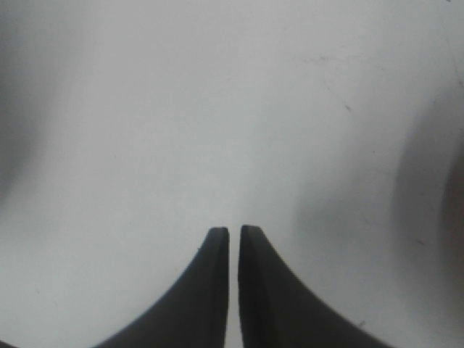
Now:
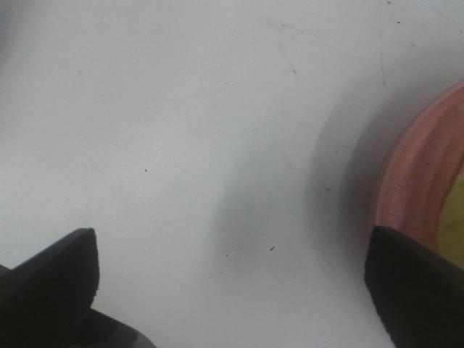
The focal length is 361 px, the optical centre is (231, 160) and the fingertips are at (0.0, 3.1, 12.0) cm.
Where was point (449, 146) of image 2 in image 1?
out of view
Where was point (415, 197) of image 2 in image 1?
out of view
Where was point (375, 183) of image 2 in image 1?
out of view
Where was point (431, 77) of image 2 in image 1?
out of view
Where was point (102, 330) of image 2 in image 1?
out of view
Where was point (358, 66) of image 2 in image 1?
[428, 85]
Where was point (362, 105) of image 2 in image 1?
[444, 131]
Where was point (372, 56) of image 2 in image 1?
[443, 70]
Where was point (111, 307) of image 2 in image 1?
out of view
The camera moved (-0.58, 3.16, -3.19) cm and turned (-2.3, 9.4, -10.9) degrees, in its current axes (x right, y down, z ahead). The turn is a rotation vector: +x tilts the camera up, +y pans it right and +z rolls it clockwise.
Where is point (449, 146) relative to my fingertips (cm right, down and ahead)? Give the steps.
Same point in image 1: out of view, so can't triangulate
Depth by eye ≈ 23.6 cm
Right of the camera ≈ 14.1 cm
Down from the camera ≈ -0.9 cm
From the fingertips = (right, down, depth) - fingertips = (14.1, -0.9, 23.6) - (0.0, 3.1, 12.0) = (14.1, -4.0, 11.6) cm
Between the fingers? no
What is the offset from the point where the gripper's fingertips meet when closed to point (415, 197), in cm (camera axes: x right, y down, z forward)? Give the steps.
Same point in image 1: out of view, so can't triangulate
Depth by eye ≈ 23.7 cm
Right of the camera ≈ 11.9 cm
Down from the camera ≈ 2.4 cm
From the fingertips = (right, down, depth) - fingertips = (11.9, 2.4, 23.7) - (0.0, 3.1, 12.0) = (11.9, -0.7, 11.7) cm
Between the fingers? no
